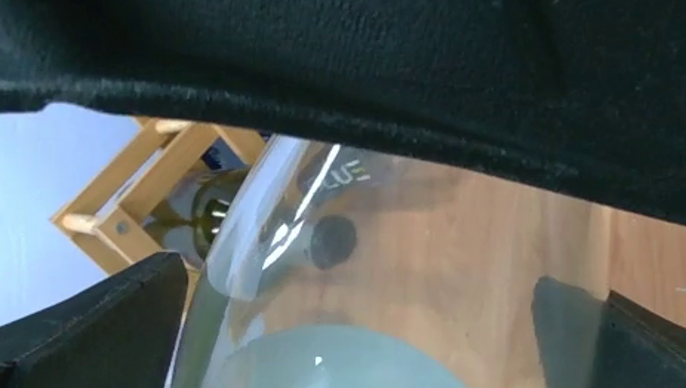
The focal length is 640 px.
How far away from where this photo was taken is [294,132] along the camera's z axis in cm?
6.0

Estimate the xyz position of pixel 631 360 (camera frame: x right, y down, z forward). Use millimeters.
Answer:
(47, 27, 101)

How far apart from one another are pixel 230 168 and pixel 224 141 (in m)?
0.019

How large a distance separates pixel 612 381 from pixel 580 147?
0.065 m

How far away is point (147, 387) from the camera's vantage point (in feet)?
0.415

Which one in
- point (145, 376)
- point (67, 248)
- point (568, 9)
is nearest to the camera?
point (568, 9)

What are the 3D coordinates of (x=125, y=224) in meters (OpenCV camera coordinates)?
(-0.135, 0.019, 0.404)

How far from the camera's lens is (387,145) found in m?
0.061

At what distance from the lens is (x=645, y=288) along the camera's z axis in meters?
0.363

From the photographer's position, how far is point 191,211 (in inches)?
17.31

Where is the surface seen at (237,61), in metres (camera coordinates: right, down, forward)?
(-0.009, -0.012, 0.057)

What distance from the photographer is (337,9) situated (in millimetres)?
55

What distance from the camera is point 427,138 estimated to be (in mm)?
60

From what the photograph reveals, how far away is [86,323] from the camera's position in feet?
0.330

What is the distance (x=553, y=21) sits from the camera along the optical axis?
5.5 cm

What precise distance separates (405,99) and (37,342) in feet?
0.218

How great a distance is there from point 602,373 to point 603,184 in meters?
0.065

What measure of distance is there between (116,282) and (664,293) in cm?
32.4

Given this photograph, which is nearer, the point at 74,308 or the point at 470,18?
the point at 470,18

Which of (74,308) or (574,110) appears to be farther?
(74,308)

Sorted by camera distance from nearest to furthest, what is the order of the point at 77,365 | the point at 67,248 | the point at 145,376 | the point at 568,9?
the point at 568,9 < the point at 77,365 < the point at 145,376 < the point at 67,248

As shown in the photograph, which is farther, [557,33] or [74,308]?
[74,308]
